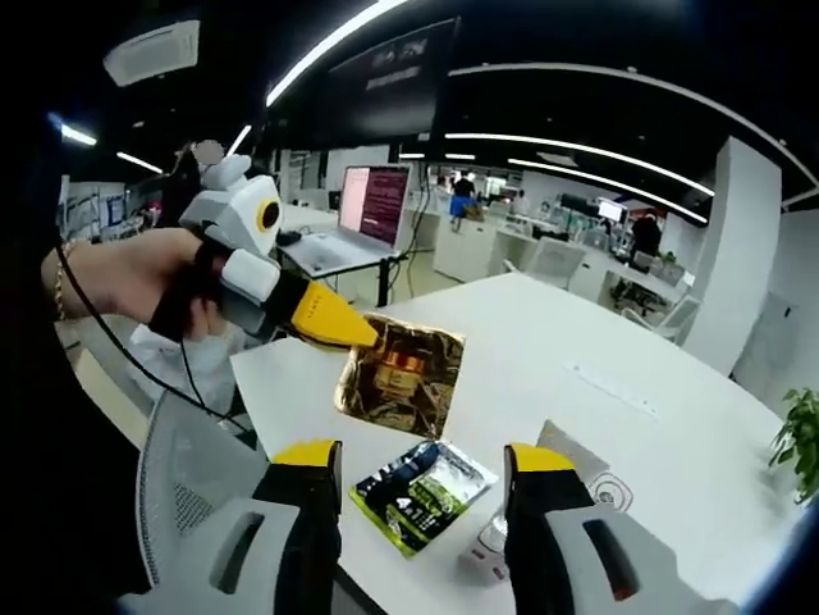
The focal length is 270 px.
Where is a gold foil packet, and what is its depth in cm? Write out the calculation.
Pixel: (397, 385)
Edge pixels: (348, 360), (453, 389)
Size in pixels = √((453 − 348)² + (389 − 360)²) = 109 px
Physical size ≈ 6.3 cm
Depth = focal length × physical size / size in pixels = 270 × 6.3 / 109 = 15.6 cm
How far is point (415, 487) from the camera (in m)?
0.287
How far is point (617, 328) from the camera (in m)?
0.805
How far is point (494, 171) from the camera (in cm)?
496.3
